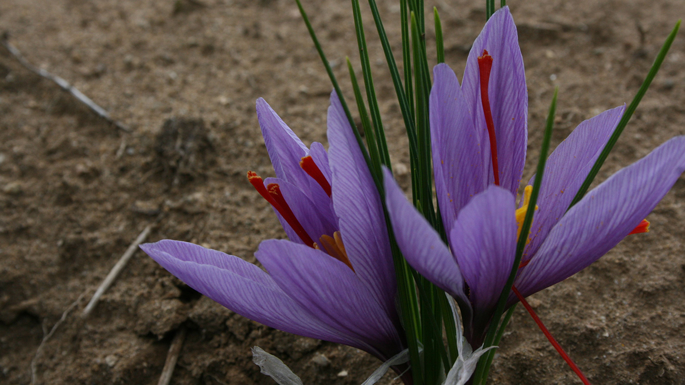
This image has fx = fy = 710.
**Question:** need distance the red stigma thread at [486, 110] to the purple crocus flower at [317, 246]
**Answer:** 1.5 in

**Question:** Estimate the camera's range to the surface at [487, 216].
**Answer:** 4.0 in

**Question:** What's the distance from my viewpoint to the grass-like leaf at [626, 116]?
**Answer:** 4.3 in

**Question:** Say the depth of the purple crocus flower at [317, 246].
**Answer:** 5.0 in

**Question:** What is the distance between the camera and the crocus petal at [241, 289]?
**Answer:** 4.6 in

